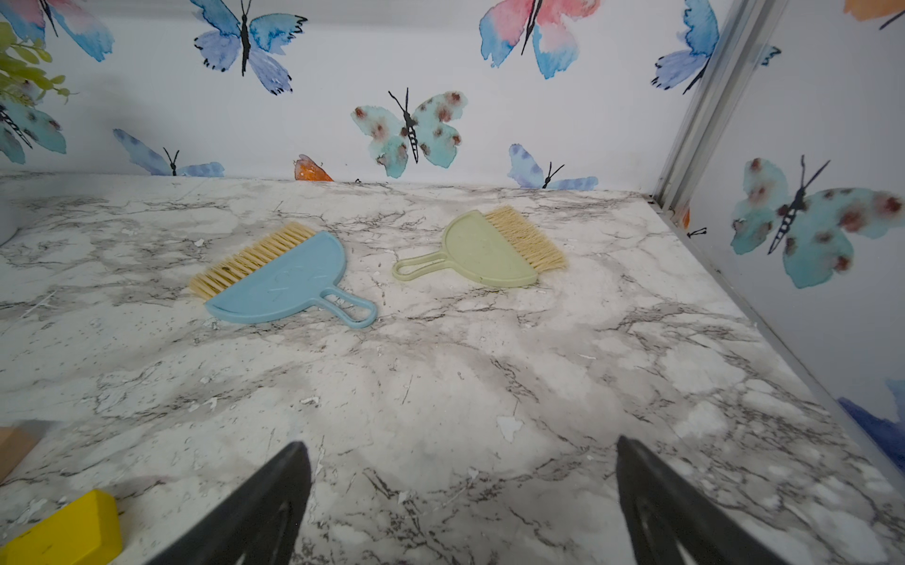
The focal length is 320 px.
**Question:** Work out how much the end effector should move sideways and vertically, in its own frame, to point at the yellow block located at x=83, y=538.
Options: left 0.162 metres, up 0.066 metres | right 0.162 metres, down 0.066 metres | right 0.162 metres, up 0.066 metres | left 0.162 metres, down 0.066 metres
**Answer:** left 0.162 metres, down 0.066 metres

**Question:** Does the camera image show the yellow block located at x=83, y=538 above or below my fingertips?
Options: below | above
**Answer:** below

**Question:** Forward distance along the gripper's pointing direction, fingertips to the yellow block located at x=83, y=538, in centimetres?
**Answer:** 1.2 centimetres

